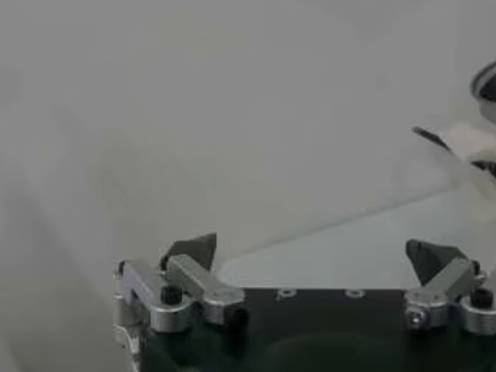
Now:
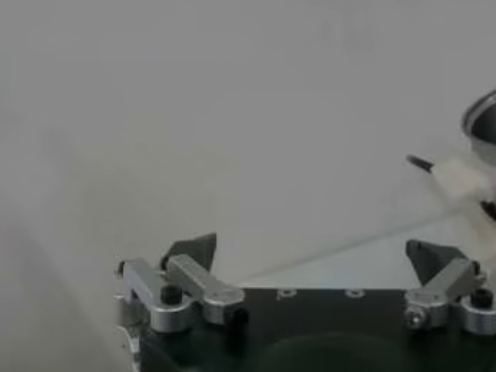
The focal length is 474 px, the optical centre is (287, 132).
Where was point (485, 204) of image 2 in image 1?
[492, 166]
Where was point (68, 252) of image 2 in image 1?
[74, 221]
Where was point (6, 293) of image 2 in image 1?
[14, 262]
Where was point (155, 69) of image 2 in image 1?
[161, 38]
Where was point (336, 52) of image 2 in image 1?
[342, 22]
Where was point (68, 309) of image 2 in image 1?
[75, 278]
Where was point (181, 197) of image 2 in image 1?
[186, 167]
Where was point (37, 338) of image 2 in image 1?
[45, 306]
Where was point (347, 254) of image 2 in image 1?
[352, 226]
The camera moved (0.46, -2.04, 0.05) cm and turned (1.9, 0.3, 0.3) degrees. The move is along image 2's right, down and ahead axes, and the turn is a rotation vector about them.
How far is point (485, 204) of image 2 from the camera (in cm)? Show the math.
In image 1: (492, 166)
Lens distortion: small
Without the rotation = (492, 166) rotated by (-1.9, -0.3, -0.3) degrees = (490, 181)
Disparity in y = 181 - 204 = -23 px
Pixels from centre = 181 - 132 = 49 px
Depth = (focal length × move down - pixels from centre × move ahead) / disparity = (474 × (-2.04) - 49 × 0.05) / (-23) = (-966.96 - 2.45) / (-23) = -969.41 / (-23) = 42.1 cm
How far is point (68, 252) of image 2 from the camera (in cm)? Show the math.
In image 1: (74, 221)
Lens distortion: small
Without the rotation = (74, 221) rotated by (-1.9, -0.3, -0.3) degrees = (70, 239)
Disparity in y = 239 - 252 = -13 px
Pixels from centre = 239 - 132 = 107 px
Depth = (focal length × move down - pixels from centre × move ahead) / disparity = (474 × (-2.04) - 107 × 0.05) / (-13) = (-966.96 - 5.35) / (-13) = -972.31 / (-13) = 74.8 cm
